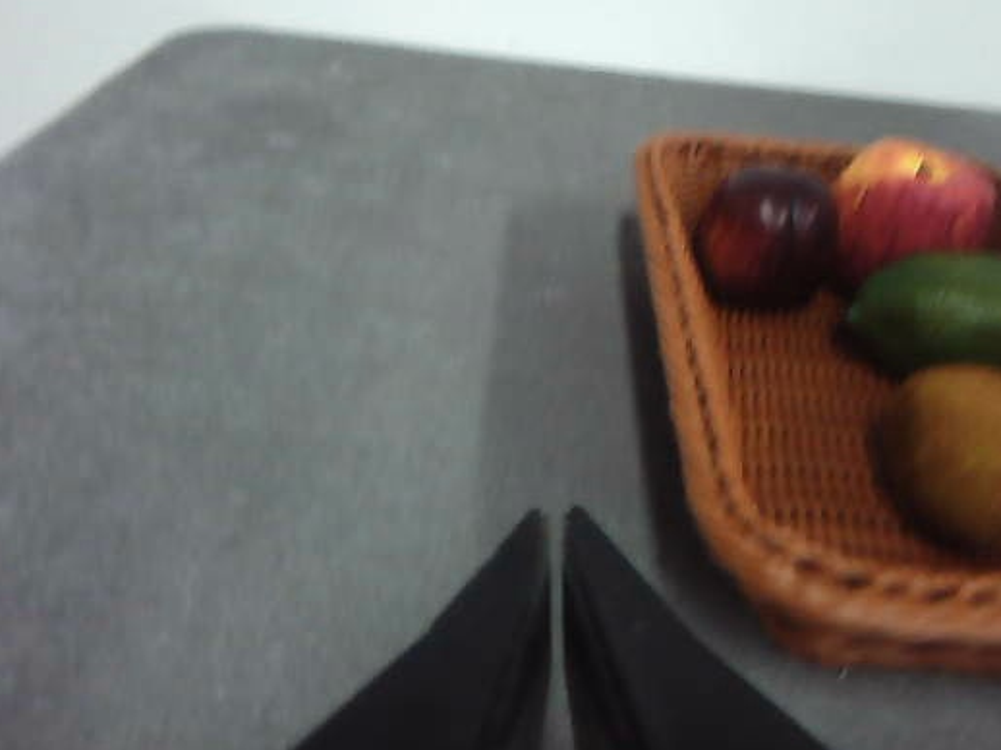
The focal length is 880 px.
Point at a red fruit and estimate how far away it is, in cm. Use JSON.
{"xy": [764, 236], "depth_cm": 37.4}
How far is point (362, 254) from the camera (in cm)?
42.3
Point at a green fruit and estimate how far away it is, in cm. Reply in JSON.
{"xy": [936, 308], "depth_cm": 33.7}
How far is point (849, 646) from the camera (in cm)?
24.3
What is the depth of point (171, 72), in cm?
60.2
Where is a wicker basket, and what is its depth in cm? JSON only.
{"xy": [777, 408], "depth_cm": 34.2}
